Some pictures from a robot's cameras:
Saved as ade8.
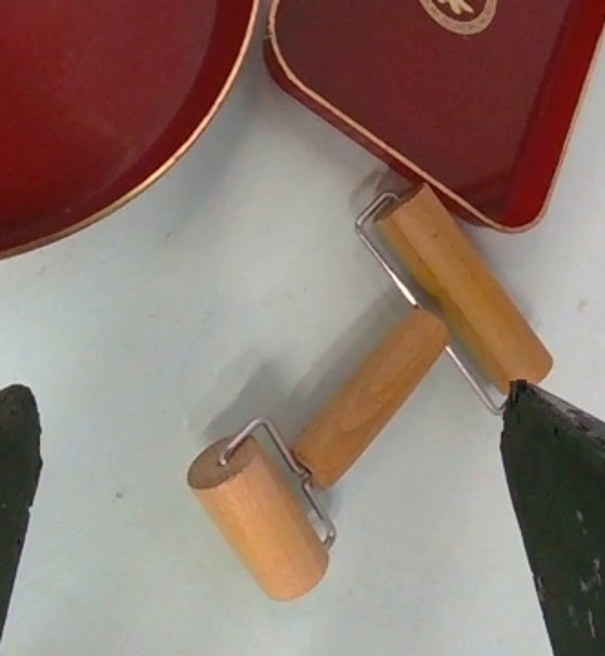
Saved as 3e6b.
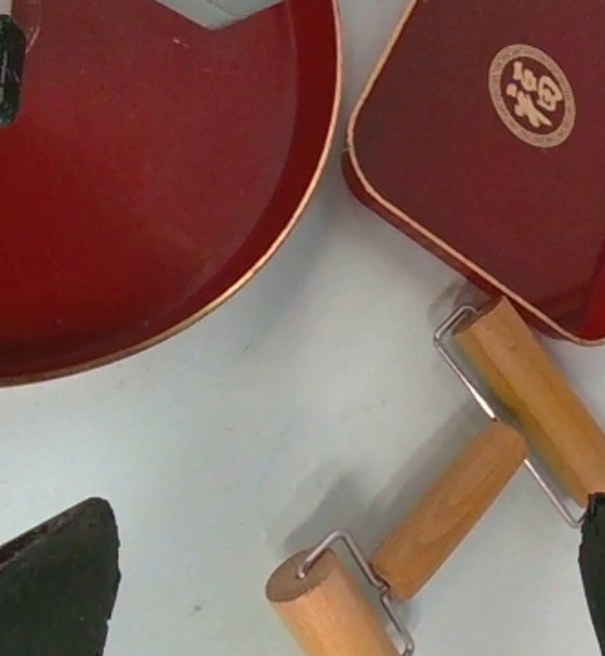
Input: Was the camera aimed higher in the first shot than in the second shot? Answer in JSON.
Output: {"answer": "no"}
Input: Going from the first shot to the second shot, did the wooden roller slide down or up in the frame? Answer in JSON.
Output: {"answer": "down"}
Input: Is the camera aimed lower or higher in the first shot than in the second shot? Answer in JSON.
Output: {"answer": "lower"}
